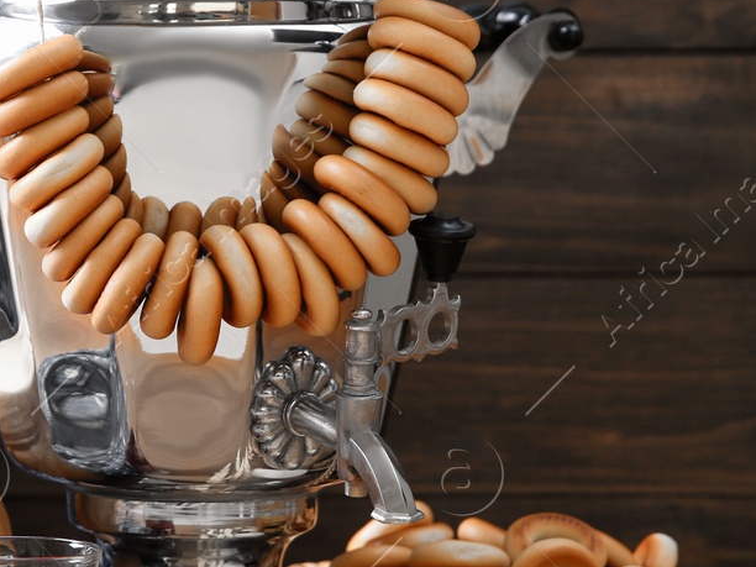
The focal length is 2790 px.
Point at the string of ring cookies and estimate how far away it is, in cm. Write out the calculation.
Pixel: (257, 237)
Edges: (24, 229), (455, 134)
Span in the image = √((455 − 24)² + (229 − 134)²) = 441 px
True span ≈ 15.5 cm
Distance = focal length × true span ÷ span in the image = 2790 × 15.5 ÷ 441 = 98.1 cm
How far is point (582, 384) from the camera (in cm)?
128.3
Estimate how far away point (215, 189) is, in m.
0.994
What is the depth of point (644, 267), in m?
1.279
